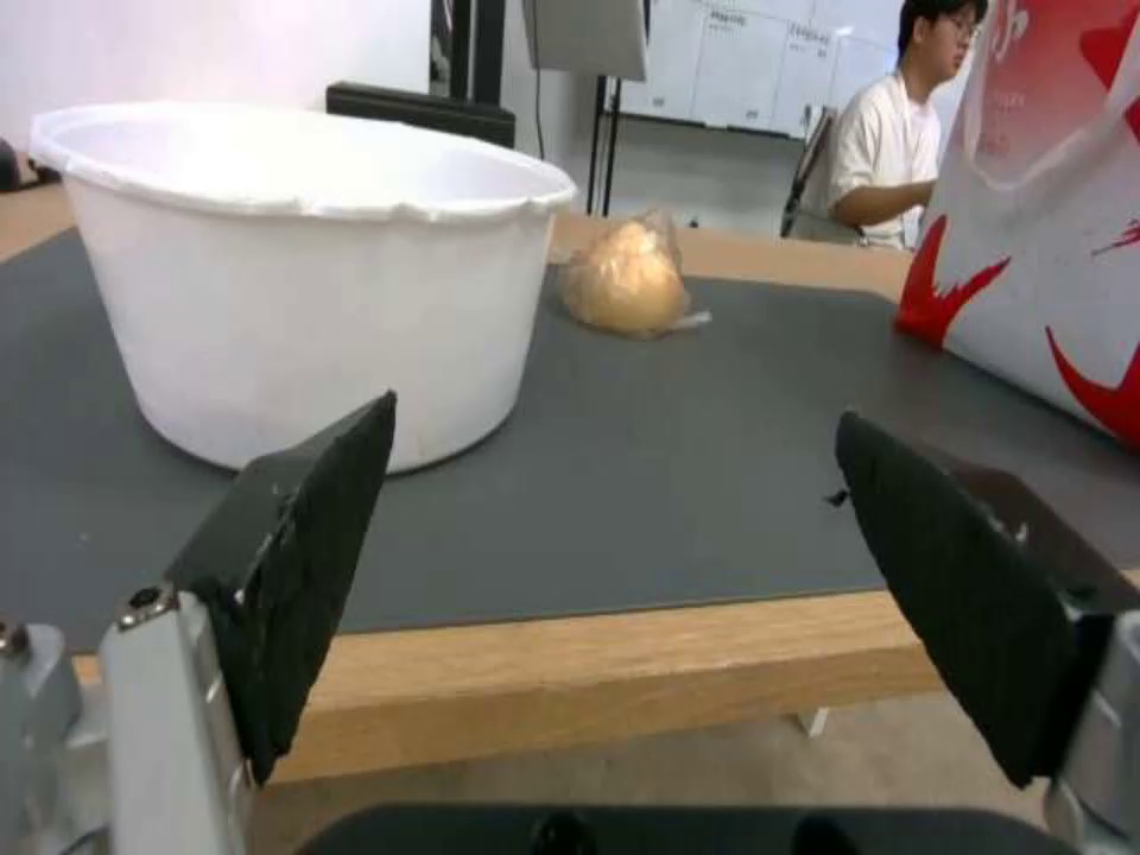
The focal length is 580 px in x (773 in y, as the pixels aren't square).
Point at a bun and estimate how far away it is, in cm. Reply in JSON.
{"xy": [626, 280], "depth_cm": 42.3}
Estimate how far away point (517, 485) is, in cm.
29.4
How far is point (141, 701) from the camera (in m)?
0.066
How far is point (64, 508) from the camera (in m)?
0.230
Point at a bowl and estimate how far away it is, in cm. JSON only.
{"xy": [299, 272], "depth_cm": 21.8}
